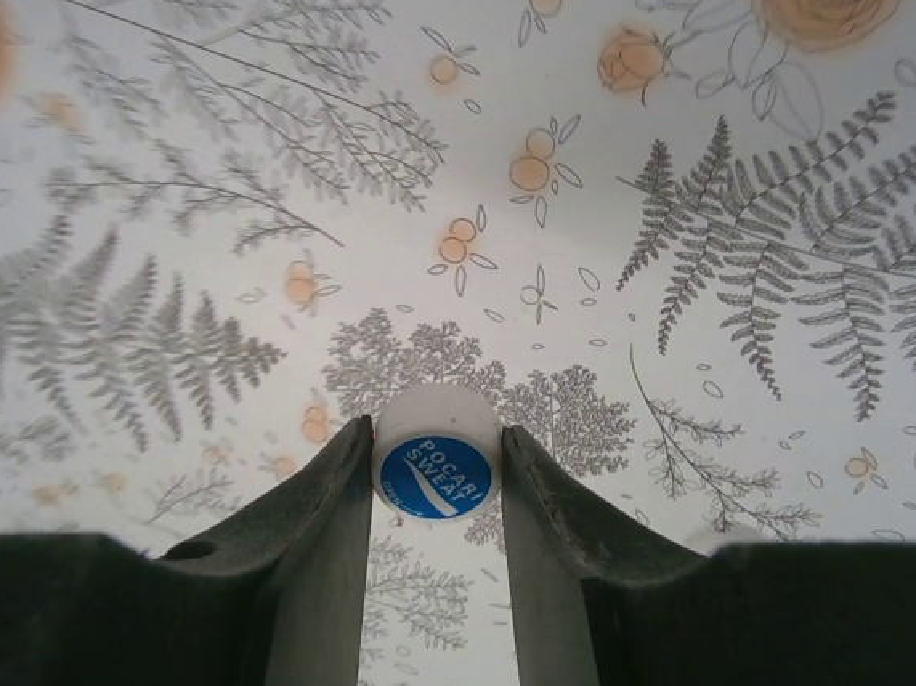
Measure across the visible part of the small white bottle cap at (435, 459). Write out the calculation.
True size ≈ 3.2 cm
Endpoints: (434, 521), (438, 384)
Apparent size = √((438 − 434)² + (521 − 384)²) = 137 px
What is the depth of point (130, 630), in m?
0.041
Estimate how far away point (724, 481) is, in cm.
23.4
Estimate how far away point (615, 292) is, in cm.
21.7
